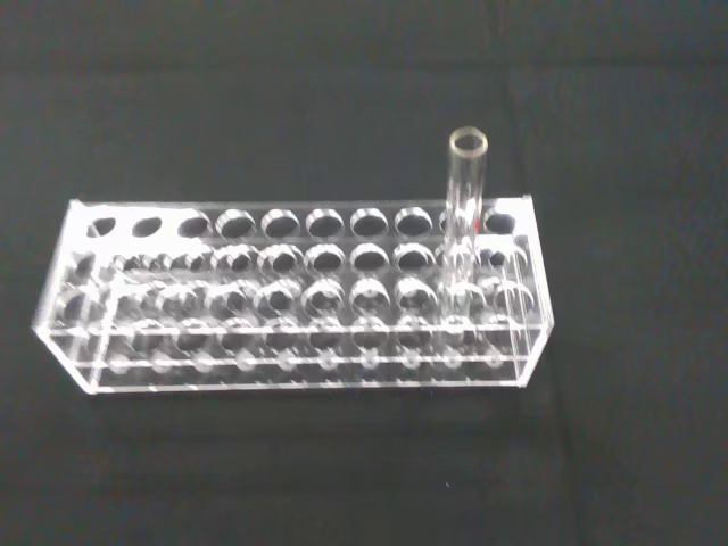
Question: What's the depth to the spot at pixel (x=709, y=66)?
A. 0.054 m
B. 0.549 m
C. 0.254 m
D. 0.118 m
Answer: B.

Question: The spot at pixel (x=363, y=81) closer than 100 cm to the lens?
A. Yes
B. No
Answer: A.

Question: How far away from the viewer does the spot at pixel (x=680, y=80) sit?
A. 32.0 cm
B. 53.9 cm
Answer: B.

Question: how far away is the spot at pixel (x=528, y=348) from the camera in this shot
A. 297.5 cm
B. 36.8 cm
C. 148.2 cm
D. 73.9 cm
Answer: B.

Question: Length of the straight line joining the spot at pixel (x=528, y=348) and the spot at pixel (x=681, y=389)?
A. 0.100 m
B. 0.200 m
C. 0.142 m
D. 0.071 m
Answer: A.

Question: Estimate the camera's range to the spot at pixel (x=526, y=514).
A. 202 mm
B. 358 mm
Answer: B.

